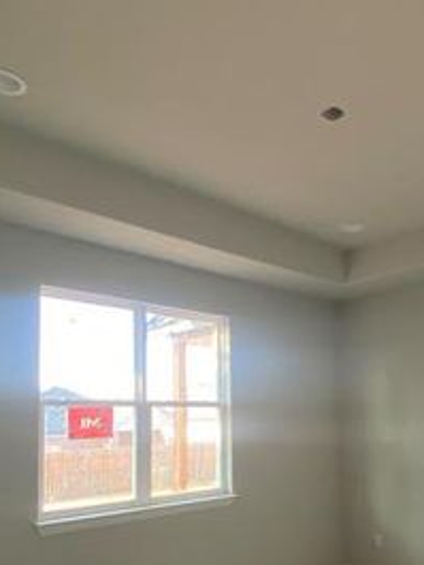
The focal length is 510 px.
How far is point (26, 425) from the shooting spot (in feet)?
10.8

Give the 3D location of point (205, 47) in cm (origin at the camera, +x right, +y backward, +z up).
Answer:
(1, -236, 90)

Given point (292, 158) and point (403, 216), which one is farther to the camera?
point (403, 216)

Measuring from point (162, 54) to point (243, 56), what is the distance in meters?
0.33

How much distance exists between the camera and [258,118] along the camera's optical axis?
281 centimetres

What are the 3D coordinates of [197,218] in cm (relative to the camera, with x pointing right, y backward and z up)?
(-7, -369, 38)

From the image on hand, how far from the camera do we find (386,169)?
3.22 metres

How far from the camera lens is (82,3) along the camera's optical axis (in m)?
2.20

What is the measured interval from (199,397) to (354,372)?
1658 millimetres

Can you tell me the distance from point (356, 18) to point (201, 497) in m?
3.29

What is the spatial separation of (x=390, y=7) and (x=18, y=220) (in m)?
2.40

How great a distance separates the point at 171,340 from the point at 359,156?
2001mm

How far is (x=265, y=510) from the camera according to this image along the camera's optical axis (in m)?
4.18

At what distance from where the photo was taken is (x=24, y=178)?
308cm

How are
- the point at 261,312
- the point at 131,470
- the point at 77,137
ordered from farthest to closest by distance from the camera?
the point at 261,312, the point at 131,470, the point at 77,137

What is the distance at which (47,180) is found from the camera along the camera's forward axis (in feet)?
10.3

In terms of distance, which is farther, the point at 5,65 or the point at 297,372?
the point at 297,372

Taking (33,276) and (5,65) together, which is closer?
(5,65)

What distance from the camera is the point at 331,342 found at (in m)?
5.08

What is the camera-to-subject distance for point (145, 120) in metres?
2.91

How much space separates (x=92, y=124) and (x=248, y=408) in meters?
2.45

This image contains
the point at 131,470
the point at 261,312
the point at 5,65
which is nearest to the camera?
the point at 5,65

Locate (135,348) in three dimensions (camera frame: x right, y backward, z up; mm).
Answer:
(-547, -3967, -535)
